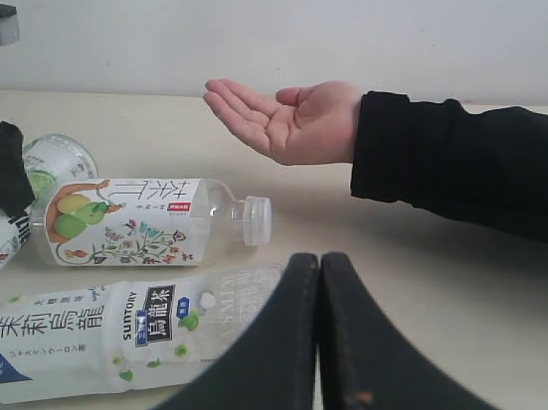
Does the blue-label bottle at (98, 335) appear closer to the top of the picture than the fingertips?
no

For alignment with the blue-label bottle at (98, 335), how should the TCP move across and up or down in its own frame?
12.0 centimetres to the left / 12.0 centimetres down

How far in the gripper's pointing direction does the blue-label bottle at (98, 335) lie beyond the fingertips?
12.3 centimetres

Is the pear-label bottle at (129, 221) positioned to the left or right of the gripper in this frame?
left

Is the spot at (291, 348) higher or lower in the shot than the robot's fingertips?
lower

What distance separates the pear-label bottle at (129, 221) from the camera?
37.1 centimetres

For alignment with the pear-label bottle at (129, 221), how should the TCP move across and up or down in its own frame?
13.8 centimetres to the left / 10.7 centimetres down

